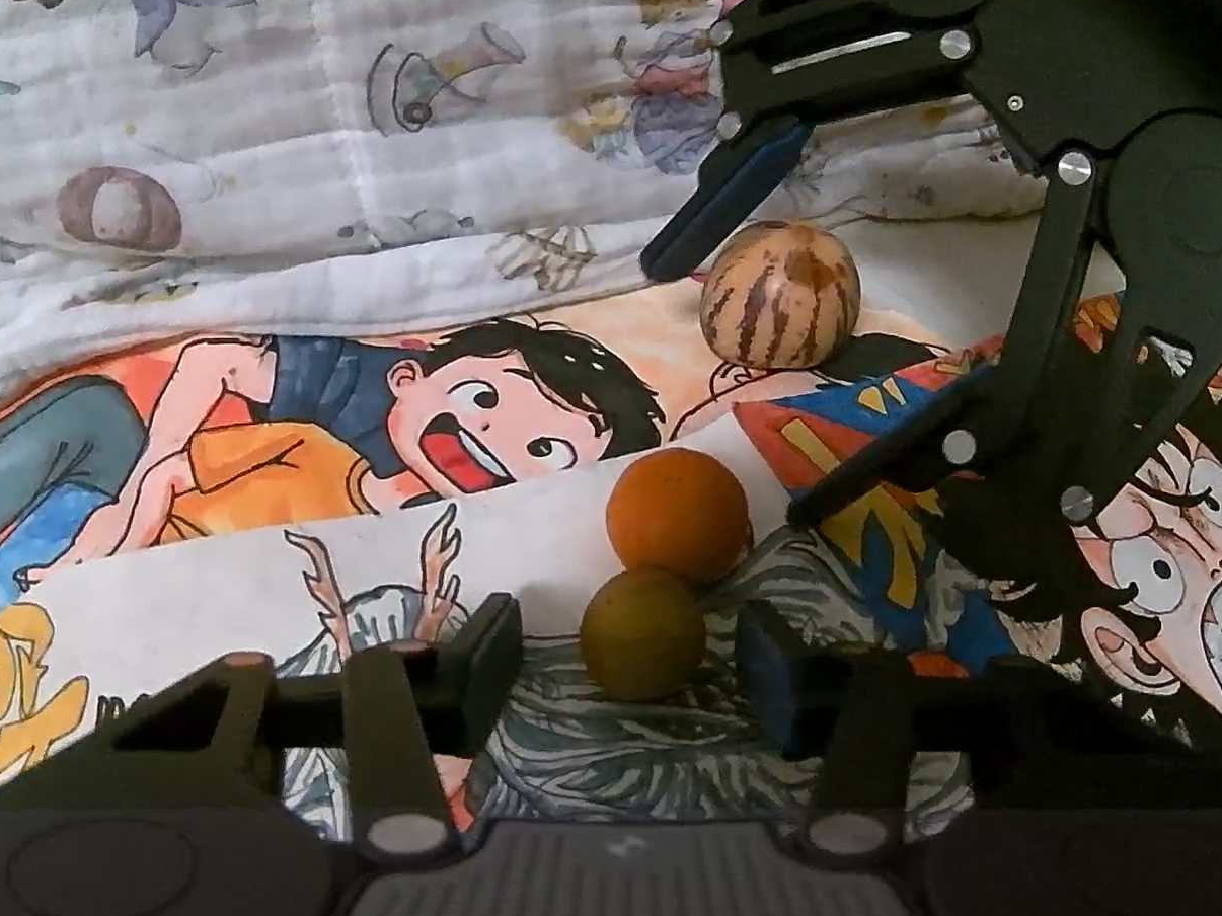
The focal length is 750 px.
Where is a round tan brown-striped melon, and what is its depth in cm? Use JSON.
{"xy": [781, 299], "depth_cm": 22.0}
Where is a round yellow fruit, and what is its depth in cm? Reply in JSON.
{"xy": [640, 638], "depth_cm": 14.7}
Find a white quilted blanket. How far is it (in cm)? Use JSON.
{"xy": [269, 29], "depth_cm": 16.4}
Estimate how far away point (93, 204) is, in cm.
17.0
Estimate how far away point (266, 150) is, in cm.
18.7
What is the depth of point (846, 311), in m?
0.228
